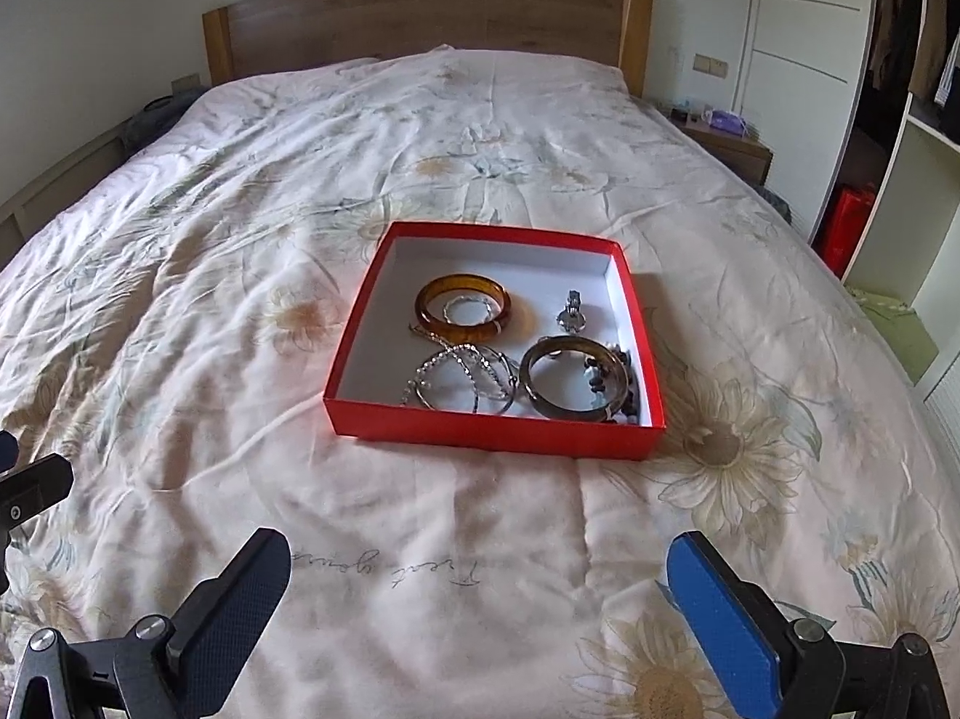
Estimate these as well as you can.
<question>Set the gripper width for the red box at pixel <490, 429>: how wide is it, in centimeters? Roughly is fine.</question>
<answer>21</answer>
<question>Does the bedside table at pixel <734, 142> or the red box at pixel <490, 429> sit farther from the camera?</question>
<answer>bedside table</answer>
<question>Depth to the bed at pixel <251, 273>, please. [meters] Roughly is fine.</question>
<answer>0.41</answer>
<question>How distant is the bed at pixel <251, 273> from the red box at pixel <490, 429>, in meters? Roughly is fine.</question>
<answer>0.32</answer>
